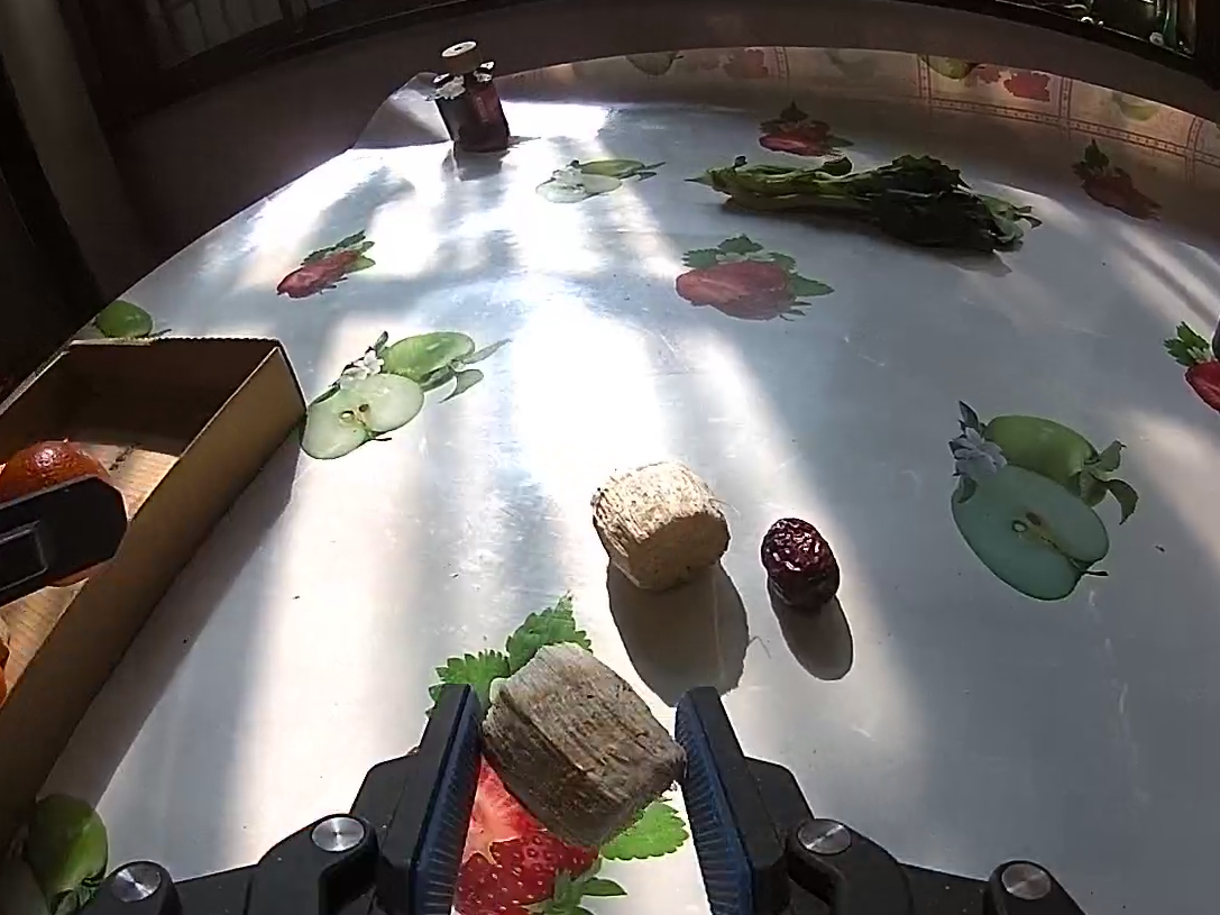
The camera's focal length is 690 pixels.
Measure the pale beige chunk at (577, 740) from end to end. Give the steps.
Actual size: about 2.6 cm
Opposite edges: (517, 797), (632, 690)
Size in the image = sqrt((632 - 517)^2 + (797 - 690)^2) = 157 px
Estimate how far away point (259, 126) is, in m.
1.376
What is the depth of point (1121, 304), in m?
0.269
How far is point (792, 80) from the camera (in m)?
0.473
